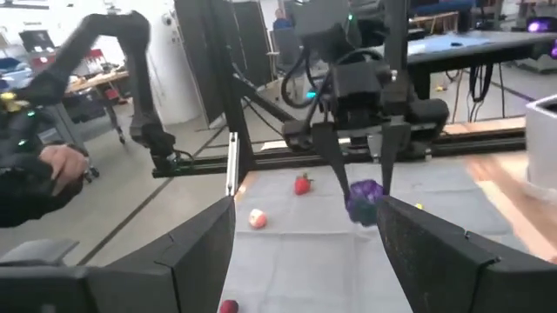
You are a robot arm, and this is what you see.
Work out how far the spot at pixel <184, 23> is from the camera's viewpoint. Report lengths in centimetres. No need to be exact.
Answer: 309cm
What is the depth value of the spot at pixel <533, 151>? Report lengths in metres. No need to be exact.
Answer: 0.43m
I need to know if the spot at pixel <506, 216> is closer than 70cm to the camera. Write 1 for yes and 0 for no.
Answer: 1
